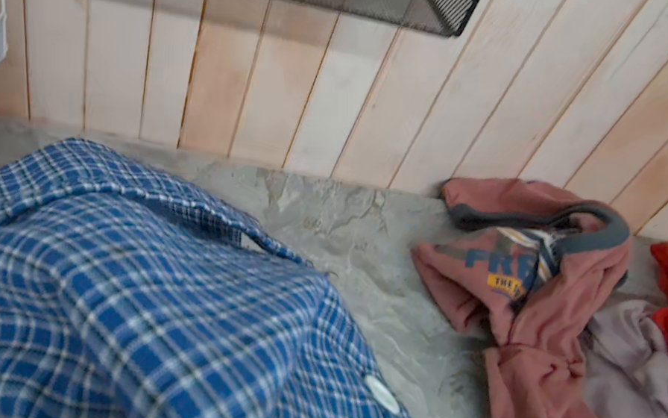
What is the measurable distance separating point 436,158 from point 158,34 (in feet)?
1.18

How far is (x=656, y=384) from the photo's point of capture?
0.52 meters

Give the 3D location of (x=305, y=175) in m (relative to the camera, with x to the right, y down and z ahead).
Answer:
(-0.041, -0.040, 0.640)

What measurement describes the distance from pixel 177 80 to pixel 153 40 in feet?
0.17

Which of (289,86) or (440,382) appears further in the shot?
(289,86)

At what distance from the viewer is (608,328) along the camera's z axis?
571 mm

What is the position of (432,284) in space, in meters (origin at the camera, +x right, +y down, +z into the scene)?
(0.088, 0.067, 0.557)

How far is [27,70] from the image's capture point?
48.2 centimetres

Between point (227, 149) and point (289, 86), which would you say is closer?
point (289, 86)

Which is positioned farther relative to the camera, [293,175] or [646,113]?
[646,113]

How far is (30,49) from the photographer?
0.47 meters

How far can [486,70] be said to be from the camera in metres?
0.58

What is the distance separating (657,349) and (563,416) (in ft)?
0.43

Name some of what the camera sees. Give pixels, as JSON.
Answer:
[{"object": "cloth", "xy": [115, 345]}]

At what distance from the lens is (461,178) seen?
0.68 metres

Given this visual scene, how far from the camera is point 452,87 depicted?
1.942ft

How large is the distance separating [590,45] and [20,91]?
0.61m

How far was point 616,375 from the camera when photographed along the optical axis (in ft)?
1.79
